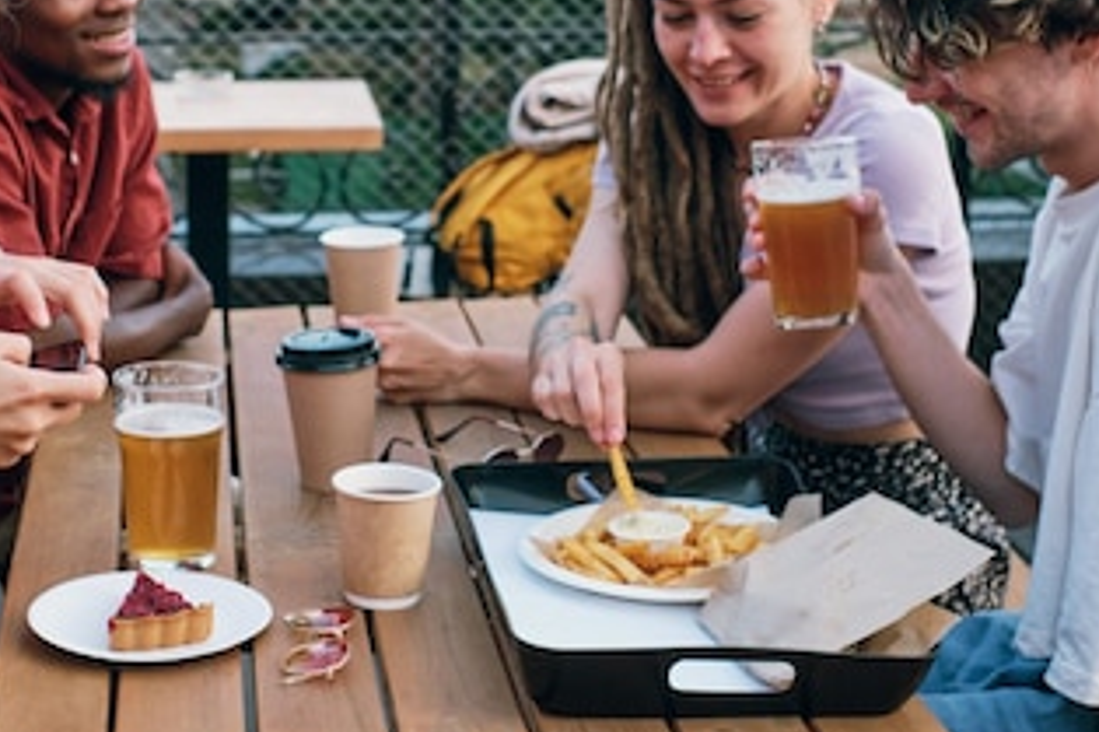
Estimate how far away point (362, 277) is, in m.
2.95
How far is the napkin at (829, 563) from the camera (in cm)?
183.9
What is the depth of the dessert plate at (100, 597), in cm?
199.7
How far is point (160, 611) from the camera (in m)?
1.92
